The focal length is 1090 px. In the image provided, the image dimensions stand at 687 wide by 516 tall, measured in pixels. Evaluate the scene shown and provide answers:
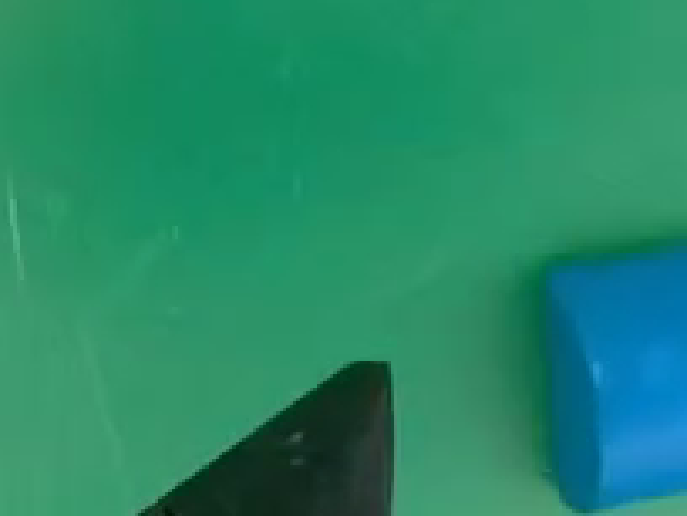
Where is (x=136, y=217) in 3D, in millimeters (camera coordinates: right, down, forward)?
(-26, -5, 143)

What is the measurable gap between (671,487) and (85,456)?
0.080 m

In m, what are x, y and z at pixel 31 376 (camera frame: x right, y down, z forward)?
(-0.039, 0.015, 0.147)

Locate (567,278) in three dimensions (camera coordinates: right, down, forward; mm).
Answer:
(32, 3, 152)

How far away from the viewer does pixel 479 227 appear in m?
0.151

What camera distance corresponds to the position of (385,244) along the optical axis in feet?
0.488

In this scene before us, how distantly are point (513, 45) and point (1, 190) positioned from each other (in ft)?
0.219

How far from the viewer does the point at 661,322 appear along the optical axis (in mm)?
146

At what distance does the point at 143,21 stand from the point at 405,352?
5.6cm

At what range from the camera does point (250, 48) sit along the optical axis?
5.43 inches

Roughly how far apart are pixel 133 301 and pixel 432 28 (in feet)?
0.173

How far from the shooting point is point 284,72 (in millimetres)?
140

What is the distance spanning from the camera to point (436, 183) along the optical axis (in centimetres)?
14.7

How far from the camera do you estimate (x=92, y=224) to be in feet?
0.466

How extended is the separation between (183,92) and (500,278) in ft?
0.165

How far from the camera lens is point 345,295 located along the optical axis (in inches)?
5.92

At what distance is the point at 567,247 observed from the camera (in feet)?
0.508

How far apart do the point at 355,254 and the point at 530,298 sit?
0.090 feet
